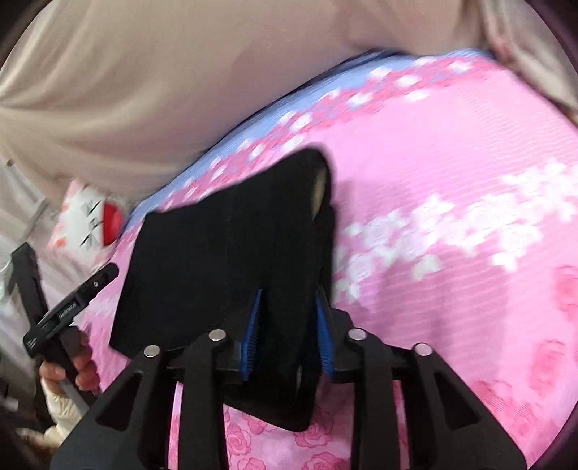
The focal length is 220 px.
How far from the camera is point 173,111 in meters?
0.366

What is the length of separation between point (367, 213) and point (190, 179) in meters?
0.441

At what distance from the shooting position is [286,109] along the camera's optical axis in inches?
15.04

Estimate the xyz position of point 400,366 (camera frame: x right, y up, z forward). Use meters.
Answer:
(0.041, -0.047, 0.064)

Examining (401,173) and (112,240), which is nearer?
(401,173)

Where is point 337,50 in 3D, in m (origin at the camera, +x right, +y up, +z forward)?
(0.091, 0.339, 0.294)

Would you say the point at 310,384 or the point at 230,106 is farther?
the point at 230,106

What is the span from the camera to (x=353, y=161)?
205 mm

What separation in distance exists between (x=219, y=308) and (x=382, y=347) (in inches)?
5.44

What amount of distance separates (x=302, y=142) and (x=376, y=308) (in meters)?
0.234

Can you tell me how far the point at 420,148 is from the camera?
0.548 feet

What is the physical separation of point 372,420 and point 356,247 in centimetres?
12.0

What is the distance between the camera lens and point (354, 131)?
0.234 m

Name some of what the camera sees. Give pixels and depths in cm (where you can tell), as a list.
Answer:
- folded black pants (231, 260)
- pink floral bed (451, 152): 14.5 cm

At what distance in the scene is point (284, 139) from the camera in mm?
312

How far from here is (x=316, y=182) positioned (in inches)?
5.59

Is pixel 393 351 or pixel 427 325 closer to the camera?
pixel 393 351

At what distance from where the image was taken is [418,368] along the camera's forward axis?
0.056 metres
